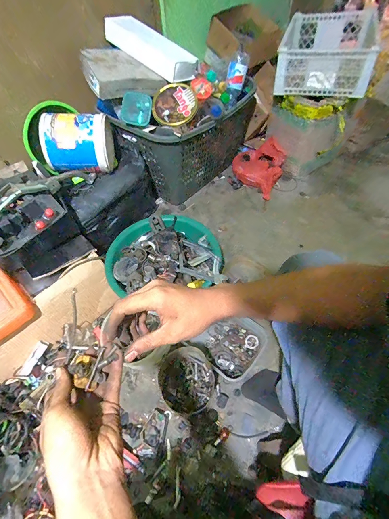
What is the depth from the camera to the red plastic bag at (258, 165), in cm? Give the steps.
Edge pixels: (275, 140), (243, 184)
Real size across the line of sight ≈ 24.3 cm
Apparent size = √((275 - 243)² + (184 - 140)²) = 54 px
Focal length ≈ 270 px
Depth = focal length × real size / apparent size = 270 × 24.3 / 54 = 121.5 cm
